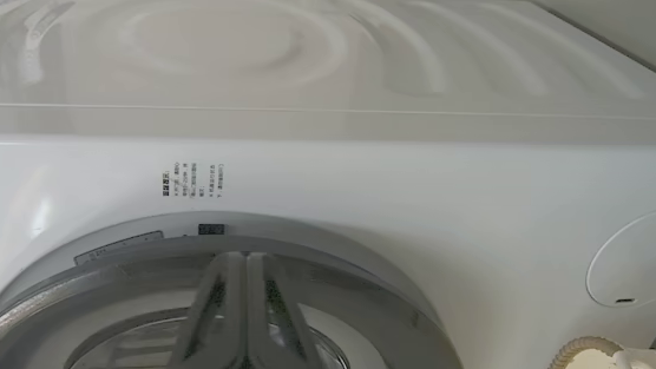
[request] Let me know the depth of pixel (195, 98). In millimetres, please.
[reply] 429 millimetres
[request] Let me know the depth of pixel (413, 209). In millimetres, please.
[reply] 446 millimetres
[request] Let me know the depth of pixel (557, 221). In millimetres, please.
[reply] 475 millimetres
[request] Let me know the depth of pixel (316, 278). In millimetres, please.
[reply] 410 millimetres
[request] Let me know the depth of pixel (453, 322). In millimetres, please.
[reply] 521 millimetres
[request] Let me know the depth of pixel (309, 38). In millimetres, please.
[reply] 566 millimetres
